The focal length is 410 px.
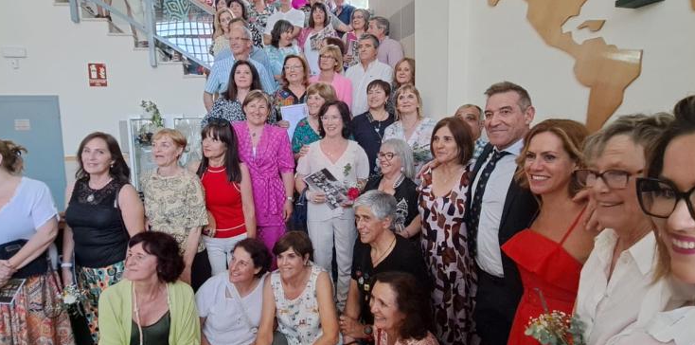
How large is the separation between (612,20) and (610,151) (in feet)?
4.66

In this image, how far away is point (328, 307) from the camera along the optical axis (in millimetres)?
2307

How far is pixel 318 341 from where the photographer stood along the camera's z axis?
7.47ft

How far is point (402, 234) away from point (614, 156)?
1.45 meters

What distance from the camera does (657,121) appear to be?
121 centimetres

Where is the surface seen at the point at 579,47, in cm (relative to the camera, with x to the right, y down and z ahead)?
(137, -74, 251)

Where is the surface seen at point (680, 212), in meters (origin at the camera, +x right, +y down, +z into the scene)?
(0.53, 0.06, 0.69)

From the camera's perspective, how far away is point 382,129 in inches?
131

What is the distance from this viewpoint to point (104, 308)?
207cm

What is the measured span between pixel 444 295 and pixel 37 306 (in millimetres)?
2336

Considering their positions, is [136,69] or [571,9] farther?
[136,69]

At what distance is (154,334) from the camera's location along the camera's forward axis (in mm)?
2149

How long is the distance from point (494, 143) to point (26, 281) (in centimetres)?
269

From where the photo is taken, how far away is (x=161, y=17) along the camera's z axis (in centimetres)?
585

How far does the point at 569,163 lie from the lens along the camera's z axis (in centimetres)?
157

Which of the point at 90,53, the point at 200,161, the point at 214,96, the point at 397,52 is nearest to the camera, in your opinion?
the point at 200,161

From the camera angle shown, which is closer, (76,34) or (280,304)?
(280,304)

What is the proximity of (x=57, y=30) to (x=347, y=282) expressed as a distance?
567cm

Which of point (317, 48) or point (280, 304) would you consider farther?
point (317, 48)

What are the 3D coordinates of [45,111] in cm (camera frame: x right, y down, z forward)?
(-435, -88, 564)

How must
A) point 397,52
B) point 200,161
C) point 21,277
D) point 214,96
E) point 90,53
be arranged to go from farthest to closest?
point 90,53 > point 397,52 > point 214,96 > point 200,161 > point 21,277

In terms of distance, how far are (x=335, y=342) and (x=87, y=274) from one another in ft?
5.14

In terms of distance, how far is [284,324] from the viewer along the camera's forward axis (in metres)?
2.39
